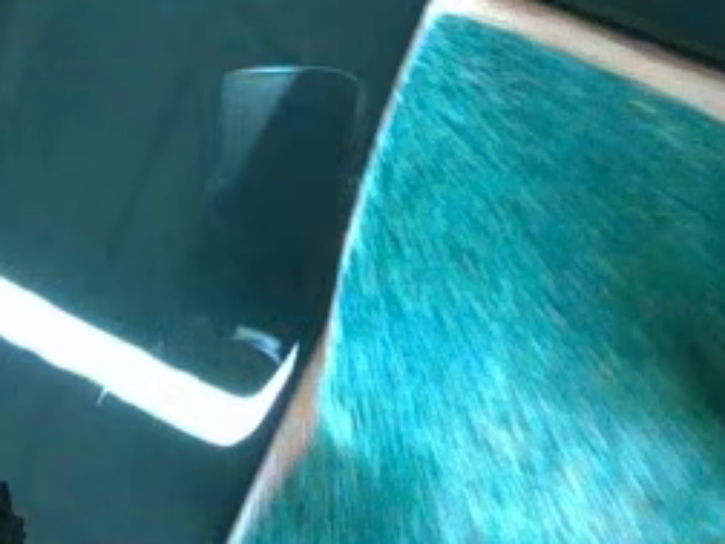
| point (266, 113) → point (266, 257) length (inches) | 0.8 |
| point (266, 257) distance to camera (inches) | 5.1 |
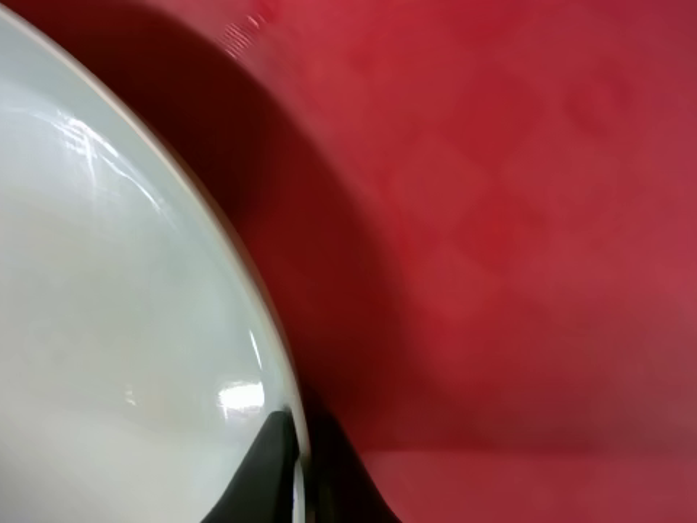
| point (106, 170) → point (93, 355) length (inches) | 1.7 |
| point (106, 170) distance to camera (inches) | 3.3 |
